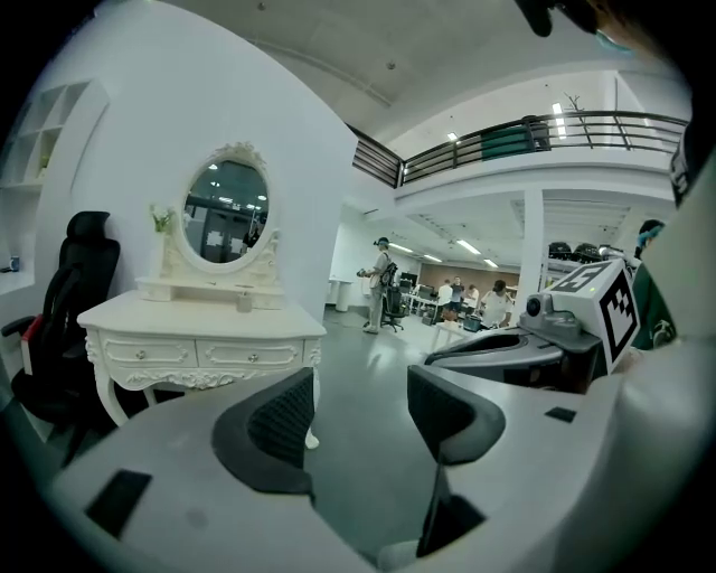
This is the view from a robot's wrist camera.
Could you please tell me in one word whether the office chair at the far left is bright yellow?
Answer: Black.
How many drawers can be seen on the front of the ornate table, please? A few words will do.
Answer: Two drawers.
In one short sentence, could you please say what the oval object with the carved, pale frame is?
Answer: It is a mirror.
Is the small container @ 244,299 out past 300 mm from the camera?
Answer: yes
